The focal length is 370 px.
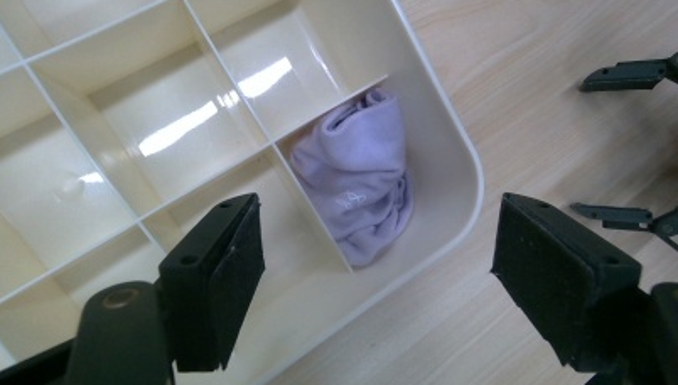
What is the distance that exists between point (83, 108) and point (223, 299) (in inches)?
5.06

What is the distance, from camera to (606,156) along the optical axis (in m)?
0.25

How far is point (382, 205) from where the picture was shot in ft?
0.57

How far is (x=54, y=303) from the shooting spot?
0.517ft

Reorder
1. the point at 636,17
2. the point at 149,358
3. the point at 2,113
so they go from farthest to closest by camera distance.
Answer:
the point at 636,17 > the point at 2,113 > the point at 149,358

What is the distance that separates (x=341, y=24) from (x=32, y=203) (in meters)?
0.16

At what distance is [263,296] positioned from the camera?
19.2 cm

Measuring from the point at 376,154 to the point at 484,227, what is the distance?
108 millimetres

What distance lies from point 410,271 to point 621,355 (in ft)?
0.23

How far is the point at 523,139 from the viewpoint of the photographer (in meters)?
0.23

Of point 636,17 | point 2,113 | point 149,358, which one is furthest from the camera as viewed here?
point 636,17

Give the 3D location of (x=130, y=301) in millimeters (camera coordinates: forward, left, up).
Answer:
(63, 36, -19)

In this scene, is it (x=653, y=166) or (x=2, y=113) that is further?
(x=653, y=166)

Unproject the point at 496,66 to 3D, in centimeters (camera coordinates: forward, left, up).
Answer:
(22.7, -9.8, 7.8)

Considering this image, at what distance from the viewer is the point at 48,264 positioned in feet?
0.55

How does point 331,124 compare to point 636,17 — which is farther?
point 636,17

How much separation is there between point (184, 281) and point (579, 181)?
0.27 meters

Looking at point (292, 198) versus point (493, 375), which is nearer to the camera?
point (292, 198)

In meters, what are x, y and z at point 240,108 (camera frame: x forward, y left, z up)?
(0.186, 0.050, 0.042)

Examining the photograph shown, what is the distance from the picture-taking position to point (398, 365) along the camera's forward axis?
0.22 meters

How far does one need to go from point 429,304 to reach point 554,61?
6.99 inches

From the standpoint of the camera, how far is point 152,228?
141 millimetres

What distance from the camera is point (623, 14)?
0.25 metres
